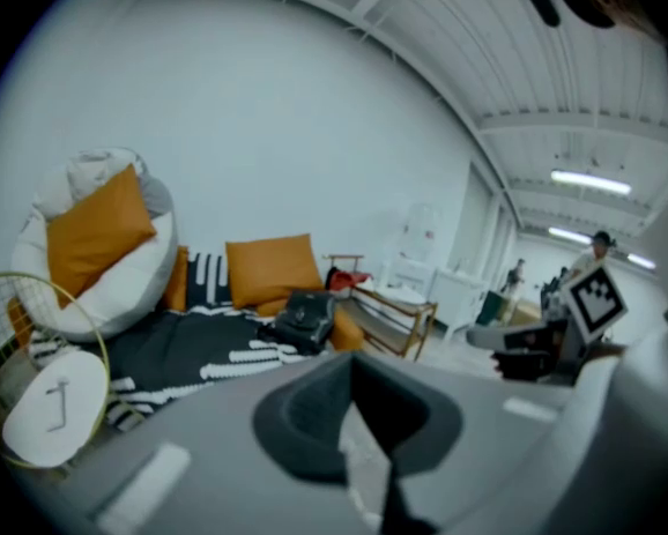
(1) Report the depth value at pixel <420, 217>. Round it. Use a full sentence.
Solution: In this image, the depth of pixel <420, 217> is roughly 123 centimetres.
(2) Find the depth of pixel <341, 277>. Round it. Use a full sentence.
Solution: The camera sees pixel <341, 277> at a depth of 102 centimetres.
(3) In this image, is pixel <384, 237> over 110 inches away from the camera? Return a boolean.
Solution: false
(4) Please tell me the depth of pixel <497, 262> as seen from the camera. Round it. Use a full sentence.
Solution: In camera coordinates, pixel <497, 262> has a depth of 349 centimetres.
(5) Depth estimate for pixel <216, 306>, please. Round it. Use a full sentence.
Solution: Pixel <216, 306> has a depth from the camera of 88 centimetres.
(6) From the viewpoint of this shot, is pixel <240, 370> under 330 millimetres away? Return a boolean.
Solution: false
